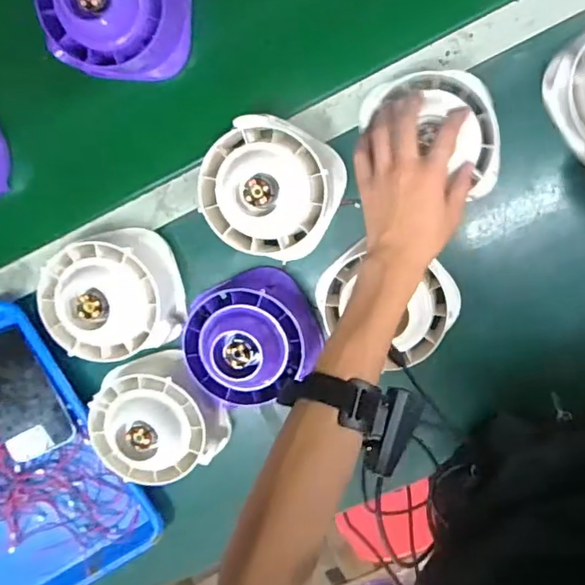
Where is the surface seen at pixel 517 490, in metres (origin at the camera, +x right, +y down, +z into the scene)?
(0.160, 0.138, 0.360)

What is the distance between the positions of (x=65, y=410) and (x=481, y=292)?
0.493 metres

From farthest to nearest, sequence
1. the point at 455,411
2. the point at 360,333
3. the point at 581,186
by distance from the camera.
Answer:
the point at 455,411
the point at 581,186
the point at 360,333

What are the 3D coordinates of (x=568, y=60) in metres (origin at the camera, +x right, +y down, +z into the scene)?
(0.261, -0.220, 0.443)

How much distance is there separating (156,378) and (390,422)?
0.286 m

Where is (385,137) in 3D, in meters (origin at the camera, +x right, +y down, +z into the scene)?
(0.086, -0.140, 0.457)

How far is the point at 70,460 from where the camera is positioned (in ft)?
2.308

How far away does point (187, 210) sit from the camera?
2.004ft

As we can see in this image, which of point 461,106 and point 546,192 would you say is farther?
point 546,192

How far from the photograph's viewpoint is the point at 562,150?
1.674ft

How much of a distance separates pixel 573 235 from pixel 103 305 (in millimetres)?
494

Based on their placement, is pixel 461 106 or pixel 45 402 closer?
pixel 461 106

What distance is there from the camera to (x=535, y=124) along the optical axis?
51.3 cm

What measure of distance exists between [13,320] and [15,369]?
2.23 inches

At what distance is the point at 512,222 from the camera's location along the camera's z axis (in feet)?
1.724

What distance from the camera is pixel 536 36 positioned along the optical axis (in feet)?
1.589

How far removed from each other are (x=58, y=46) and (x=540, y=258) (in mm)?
533

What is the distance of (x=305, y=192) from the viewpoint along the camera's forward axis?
1.723 feet

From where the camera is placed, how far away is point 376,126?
46.4 centimetres

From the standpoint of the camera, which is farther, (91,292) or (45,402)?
(45,402)

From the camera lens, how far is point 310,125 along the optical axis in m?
0.548

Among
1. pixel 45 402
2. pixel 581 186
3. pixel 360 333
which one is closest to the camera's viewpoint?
pixel 360 333

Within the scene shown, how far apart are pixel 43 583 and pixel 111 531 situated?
97 mm
